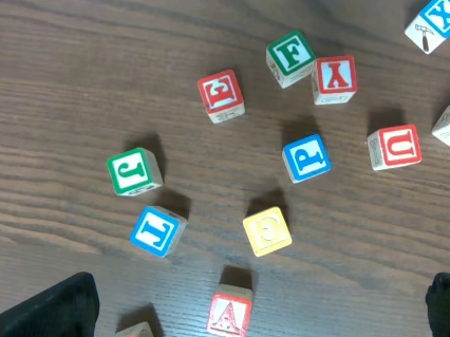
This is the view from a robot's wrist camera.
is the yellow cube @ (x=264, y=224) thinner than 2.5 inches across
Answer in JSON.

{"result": true}

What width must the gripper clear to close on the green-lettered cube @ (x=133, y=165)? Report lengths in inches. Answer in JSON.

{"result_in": 1.4}

